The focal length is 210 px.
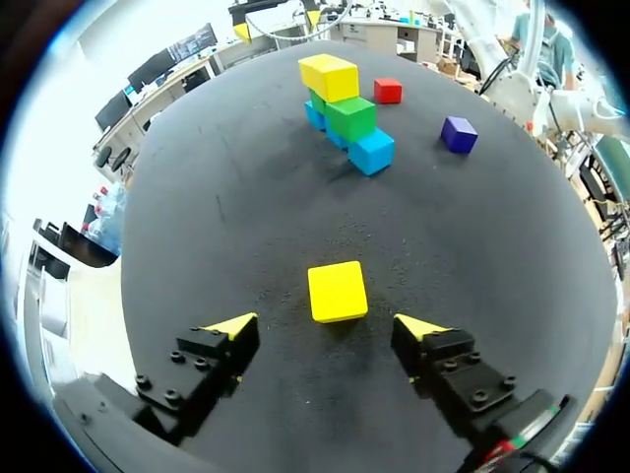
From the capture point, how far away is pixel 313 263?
6.01 inches

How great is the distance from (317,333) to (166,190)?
0.882 feet

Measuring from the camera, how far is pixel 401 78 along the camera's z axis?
28.0cm

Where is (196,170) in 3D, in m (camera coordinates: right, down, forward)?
(-0.169, -0.093, 0.225)

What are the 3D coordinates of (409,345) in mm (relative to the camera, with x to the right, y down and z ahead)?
(42, 51, 87)

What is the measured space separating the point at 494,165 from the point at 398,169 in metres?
0.136

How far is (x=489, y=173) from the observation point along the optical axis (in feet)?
0.552

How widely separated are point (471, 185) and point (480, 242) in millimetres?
63

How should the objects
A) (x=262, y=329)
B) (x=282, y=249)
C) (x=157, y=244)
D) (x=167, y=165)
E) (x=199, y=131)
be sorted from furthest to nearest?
(x=199, y=131) > (x=167, y=165) > (x=157, y=244) > (x=282, y=249) > (x=262, y=329)

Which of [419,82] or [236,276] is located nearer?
[236,276]

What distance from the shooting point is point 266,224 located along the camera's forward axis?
0.173 metres

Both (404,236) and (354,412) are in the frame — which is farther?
(404,236)

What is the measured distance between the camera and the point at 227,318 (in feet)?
0.464

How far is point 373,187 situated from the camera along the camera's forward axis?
0.575ft

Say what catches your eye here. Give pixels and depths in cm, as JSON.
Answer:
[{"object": "loose yellow cube", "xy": [337, 290], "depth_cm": 11.3}]

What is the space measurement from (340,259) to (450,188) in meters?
0.126

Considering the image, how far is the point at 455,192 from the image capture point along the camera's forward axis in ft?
0.536

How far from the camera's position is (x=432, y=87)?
0.261 meters
